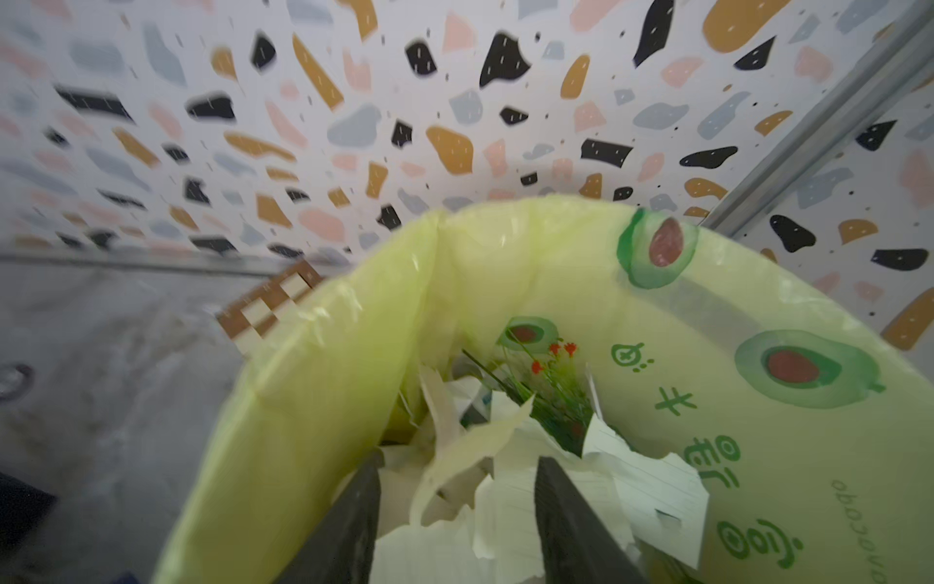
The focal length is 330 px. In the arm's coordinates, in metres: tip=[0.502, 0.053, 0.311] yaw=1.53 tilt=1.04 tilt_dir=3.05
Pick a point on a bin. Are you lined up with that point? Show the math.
Bin: pixel (323, 354)
Going straight down, the gripper lands at: (447, 493)
Offset right in the picture ≈ -0.048 m
Offset up in the picture ≈ 0.035 m
Picture right, in the arm's axes = (cos(yaw), sin(yaw)) = (cos(1.53), sin(1.53)) = (0.041, 0.999)
Picture up, in the arm's axes = (-sin(yaw), cos(yaw)) = (-0.999, 0.041)
Move = offset right × picture right + offset up × picture up = -0.048 × (0.041, 0.999) + 0.035 × (-0.999, 0.041) = (-0.037, -0.047) m
Goal = tip + move = (0.502, 0.053) + (-0.037, -0.047) = (0.465, 0.006) m
Length of the move = √((-0.037)² + (-0.047)²) = 0.060 m
Lined up (within 0.02 m)? 0.060 ≥ 0.02, so no
